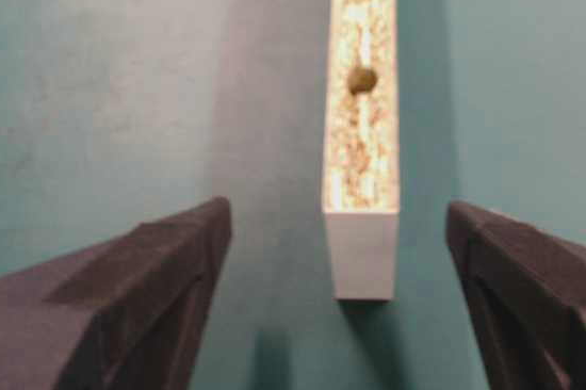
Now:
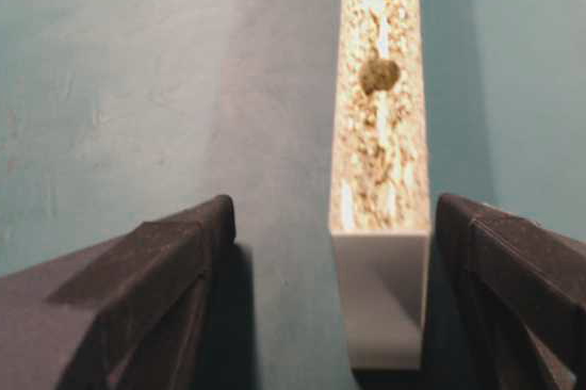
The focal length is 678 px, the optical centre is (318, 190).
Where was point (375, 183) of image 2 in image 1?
[358, 172]
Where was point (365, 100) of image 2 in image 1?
[351, 102]
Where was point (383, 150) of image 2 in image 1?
[363, 145]
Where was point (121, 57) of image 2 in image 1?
[134, 23]
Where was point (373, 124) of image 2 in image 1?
[356, 123]
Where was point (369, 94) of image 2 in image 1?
[353, 97]
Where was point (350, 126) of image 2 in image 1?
[338, 124]
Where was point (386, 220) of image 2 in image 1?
[366, 201]
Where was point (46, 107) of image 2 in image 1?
[70, 70]
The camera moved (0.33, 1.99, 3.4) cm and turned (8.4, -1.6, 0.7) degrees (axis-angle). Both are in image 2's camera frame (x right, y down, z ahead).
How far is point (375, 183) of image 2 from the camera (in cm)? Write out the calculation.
Match in image 1: (358, 172)
Lens distortion: small
Without the rotation = (358, 172) rotated by (-8.4, 1.6, -0.7) degrees = (378, 271)
Parallax in y = 271 − 183 = 88 px
Pixels from centre = 271 − 190 = 81 px
Depth = (focal length × move down − pixels from centre × move ahead) / parallax = (678 × 1.99 − 81 × 3.4) / 88 = (1349.22 − 275.4) / 88 = 1073.82 / 88 = 12.2 cm
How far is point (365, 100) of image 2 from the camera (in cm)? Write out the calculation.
Match in image 1: (351, 102)
Lens distortion: small
Without the rotation = (351, 102) rotated by (-8.4, 1.6, -0.7) degrees = (369, 201)
Parallax in y = 201 − 100 = 101 px
Pixels from centre = 201 − 190 = 11 px
Depth = (focal length × move down − pixels from centre × move ahead) / parallax = (678 × 1.99 − 11 × 3.4) / 101 = (1349.22 − 37.4) / 101 = 1311.82 / 101 = 13.0 cm
